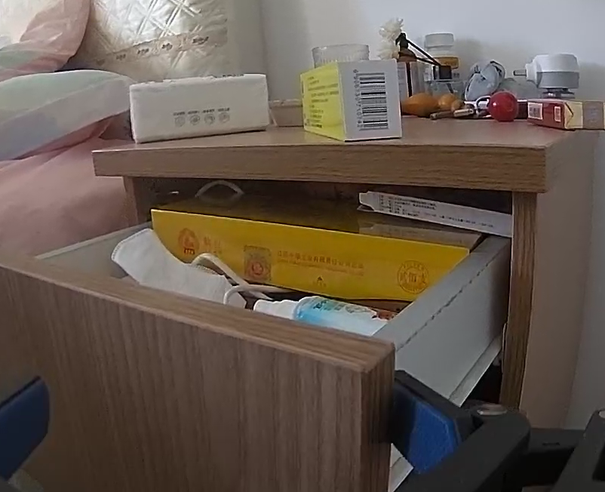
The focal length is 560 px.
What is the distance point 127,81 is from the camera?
0.680 meters

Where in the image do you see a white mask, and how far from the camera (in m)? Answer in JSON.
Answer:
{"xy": [170, 265], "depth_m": 0.437}

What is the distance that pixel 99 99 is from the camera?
65.5 centimetres

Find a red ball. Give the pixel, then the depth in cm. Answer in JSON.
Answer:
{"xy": [501, 108], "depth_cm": 51.0}

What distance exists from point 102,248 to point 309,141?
0.700ft

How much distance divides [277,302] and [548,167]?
0.207 metres

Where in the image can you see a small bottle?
(320, 310)

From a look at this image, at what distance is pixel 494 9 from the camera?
0.689m

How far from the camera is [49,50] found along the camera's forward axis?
32.63 inches

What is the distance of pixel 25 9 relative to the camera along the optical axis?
3.334 ft

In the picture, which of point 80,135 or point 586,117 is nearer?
point 586,117

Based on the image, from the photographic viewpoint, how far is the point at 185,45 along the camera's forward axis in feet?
2.657

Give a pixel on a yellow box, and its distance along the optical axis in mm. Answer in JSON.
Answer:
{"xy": [312, 253], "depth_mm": 404}

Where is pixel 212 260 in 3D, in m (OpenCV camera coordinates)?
(-0.071, 0.011, 0.438)

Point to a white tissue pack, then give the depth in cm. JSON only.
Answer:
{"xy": [201, 106], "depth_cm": 53.1}

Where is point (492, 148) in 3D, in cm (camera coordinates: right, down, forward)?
(10.7, -5.3, 29.7)

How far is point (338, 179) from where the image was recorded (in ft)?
1.193

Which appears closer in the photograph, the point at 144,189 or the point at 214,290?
the point at 214,290

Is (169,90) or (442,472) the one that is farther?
(169,90)

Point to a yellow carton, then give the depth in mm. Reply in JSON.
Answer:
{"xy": [350, 99], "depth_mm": 349}

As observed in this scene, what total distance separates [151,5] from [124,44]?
0.088 m

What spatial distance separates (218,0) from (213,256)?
526mm

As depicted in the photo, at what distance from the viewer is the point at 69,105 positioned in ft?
2.087
